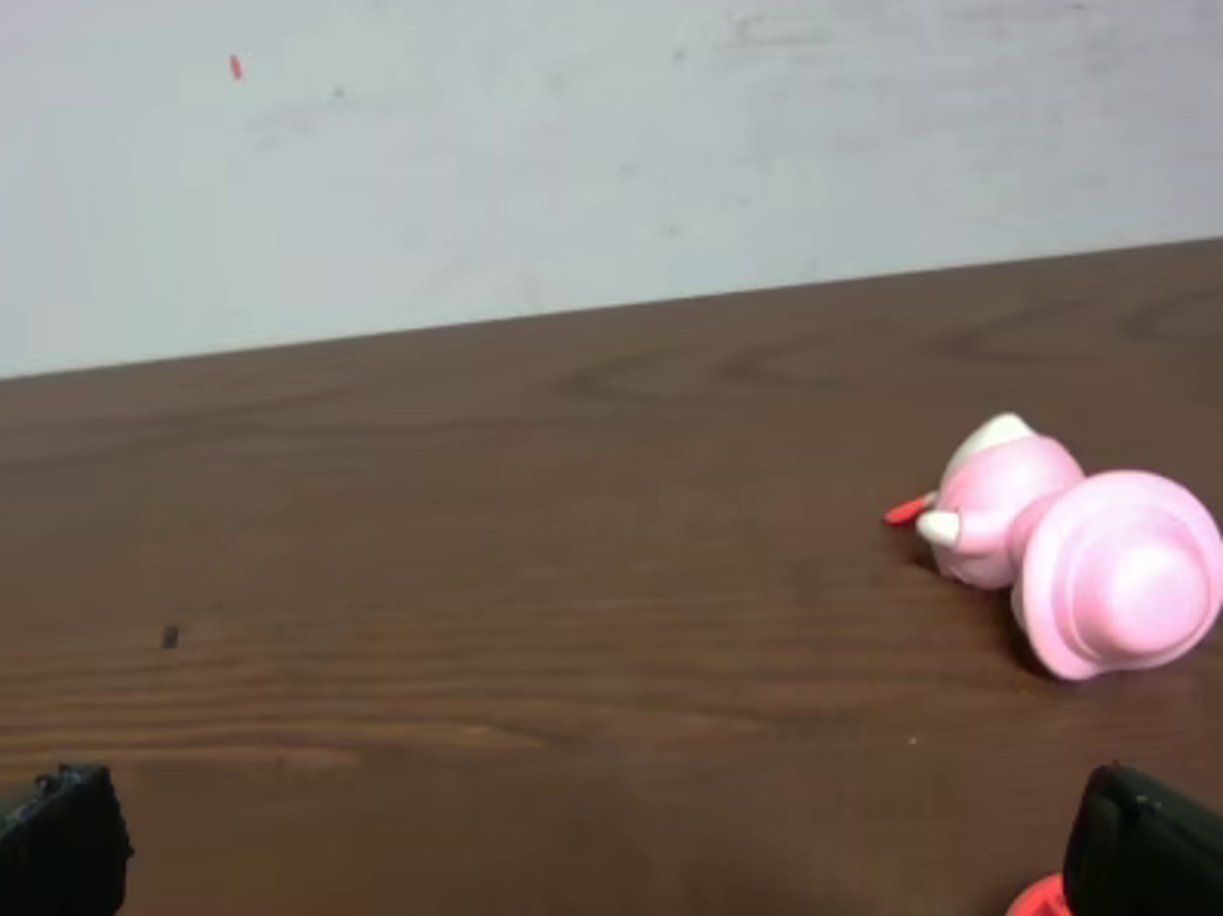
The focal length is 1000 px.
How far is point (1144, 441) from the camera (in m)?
0.424
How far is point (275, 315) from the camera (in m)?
0.628
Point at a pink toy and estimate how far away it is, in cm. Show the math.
Position in the image: (1107, 551)
Edge pixels: (966, 440), (1192, 647)
Apparent span = √((1192 − 966)² + (647 − 440)²) = 306 px
Physical span ≈ 9.6 cm
Depth = focal length × physical span / apparent span = 1000 × 9.6 / 306 = 31.4 cm
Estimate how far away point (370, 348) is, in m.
0.615
